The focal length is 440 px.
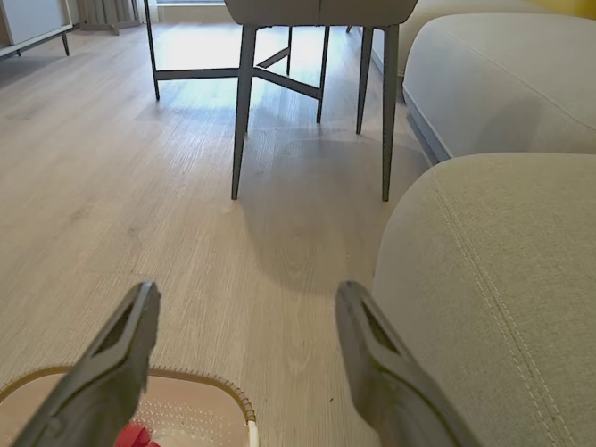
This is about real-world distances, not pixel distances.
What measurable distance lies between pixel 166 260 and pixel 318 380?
1.342ft

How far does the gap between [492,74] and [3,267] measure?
3.568 feet

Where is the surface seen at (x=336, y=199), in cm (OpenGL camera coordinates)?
(9.4, 6.2, -111.3)

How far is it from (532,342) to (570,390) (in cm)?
4.0

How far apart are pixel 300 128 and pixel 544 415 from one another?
1310 millimetres

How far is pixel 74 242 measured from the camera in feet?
3.058

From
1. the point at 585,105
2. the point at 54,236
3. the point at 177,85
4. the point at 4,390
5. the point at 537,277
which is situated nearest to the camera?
the point at 537,277

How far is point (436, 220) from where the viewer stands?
460 millimetres

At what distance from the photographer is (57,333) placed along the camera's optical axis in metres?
0.712

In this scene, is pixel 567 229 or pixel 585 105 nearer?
pixel 567 229

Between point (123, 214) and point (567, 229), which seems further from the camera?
point (123, 214)

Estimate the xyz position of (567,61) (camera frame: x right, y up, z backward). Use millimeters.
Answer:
(484, 295, -844)

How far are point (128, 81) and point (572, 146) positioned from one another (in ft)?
6.095

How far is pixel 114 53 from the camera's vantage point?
2476 mm

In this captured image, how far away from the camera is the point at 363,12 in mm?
938

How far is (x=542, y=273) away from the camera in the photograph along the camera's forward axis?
349 millimetres

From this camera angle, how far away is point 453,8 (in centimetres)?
162.0

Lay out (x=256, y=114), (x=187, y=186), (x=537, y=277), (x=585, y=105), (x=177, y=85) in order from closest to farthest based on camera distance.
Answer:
(x=537, y=277)
(x=585, y=105)
(x=187, y=186)
(x=256, y=114)
(x=177, y=85)

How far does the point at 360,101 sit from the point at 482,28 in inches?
16.39

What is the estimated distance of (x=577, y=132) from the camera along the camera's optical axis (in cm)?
67.2

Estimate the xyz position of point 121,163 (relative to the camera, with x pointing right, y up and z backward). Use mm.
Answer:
(-529, 182, -1265)

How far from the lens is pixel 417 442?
7.0 centimetres
